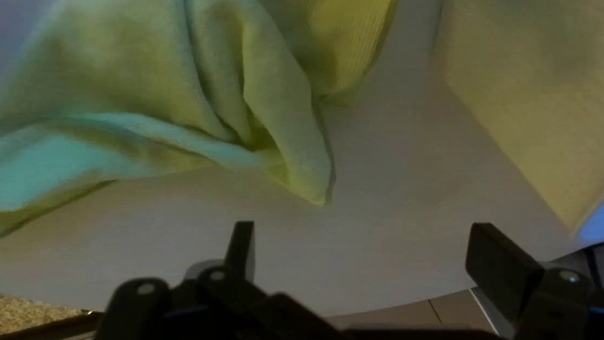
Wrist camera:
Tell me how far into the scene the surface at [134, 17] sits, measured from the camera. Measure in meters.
It's 0.190 m away.

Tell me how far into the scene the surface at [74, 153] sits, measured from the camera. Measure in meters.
It's 0.242 m away.

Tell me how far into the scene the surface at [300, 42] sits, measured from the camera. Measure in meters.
It's 0.240 m away.

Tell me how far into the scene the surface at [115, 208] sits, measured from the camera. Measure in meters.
It's 0.318 m away.

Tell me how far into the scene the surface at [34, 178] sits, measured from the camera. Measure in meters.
It's 0.234 m away.

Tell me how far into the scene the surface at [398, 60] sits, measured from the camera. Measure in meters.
It's 0.297 m away.

